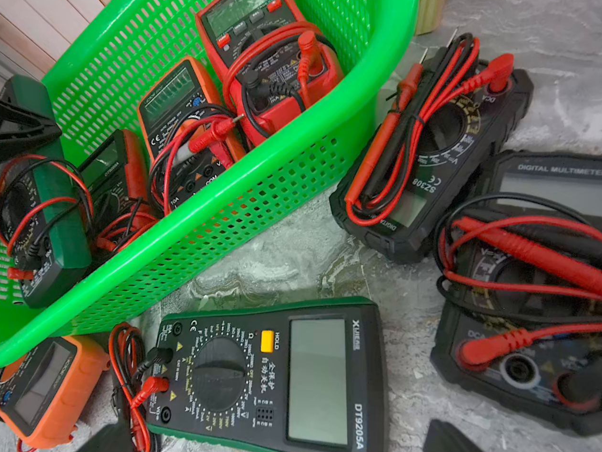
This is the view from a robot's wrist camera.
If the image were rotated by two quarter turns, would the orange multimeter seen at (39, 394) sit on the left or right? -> right
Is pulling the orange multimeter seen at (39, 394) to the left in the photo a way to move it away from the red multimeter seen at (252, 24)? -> yes
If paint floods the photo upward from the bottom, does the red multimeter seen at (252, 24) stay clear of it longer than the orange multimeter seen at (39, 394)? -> yes
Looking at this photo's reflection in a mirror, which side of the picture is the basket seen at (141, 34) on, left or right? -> right
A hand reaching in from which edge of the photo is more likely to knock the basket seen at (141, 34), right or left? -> left
